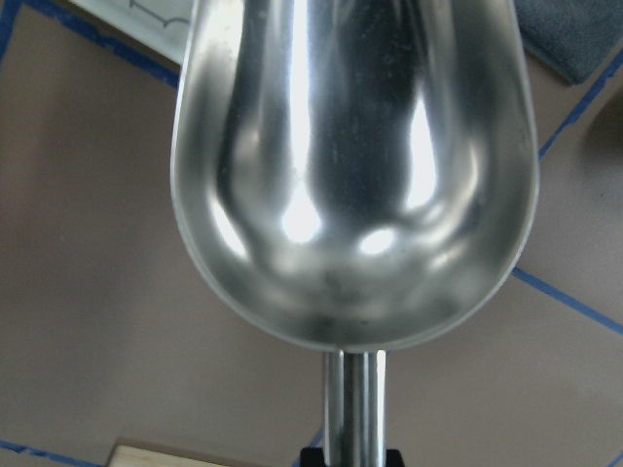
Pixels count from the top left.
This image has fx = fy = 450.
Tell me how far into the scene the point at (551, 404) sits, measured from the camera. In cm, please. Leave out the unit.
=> 52.7
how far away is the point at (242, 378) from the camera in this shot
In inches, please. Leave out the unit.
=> 17.5
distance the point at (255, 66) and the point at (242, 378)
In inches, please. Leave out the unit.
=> 14.1
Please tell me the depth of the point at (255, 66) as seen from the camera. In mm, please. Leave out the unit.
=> 154
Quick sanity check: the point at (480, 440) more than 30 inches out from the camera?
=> Nope.
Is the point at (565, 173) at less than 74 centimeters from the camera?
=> Yep.
